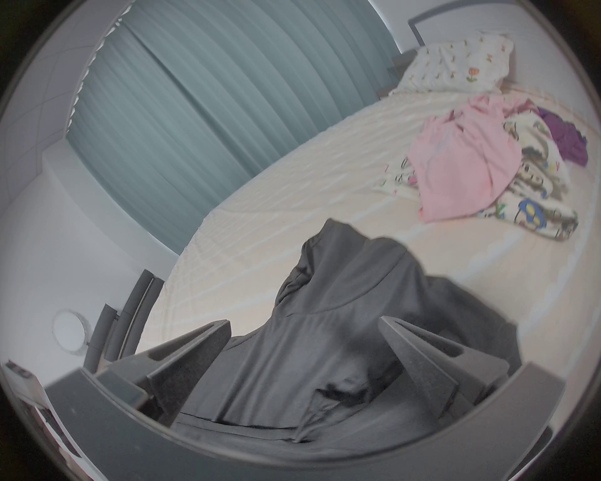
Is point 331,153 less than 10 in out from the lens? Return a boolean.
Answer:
False
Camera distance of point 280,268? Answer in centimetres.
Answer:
It's 27.7 cm away.
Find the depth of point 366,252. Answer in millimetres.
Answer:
About 173 mm from the camera.
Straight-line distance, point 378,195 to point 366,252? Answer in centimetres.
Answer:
About 13.1 cm apart.
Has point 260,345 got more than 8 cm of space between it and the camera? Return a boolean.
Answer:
True
